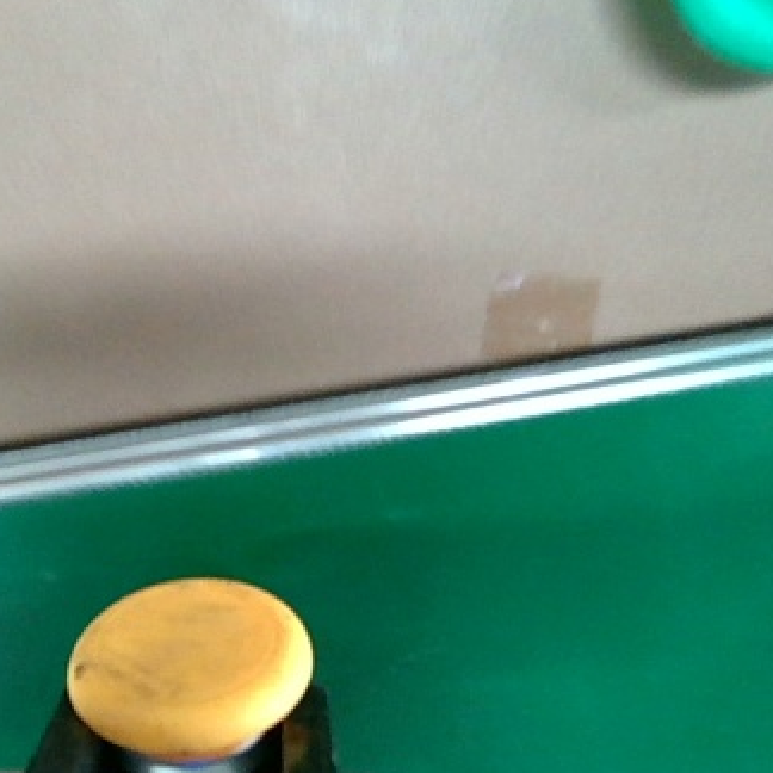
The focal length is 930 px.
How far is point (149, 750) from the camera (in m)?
0.132
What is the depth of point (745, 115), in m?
0.229
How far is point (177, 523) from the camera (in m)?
0.183
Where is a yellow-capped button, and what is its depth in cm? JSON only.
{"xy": [189, 666], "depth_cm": 14.0}
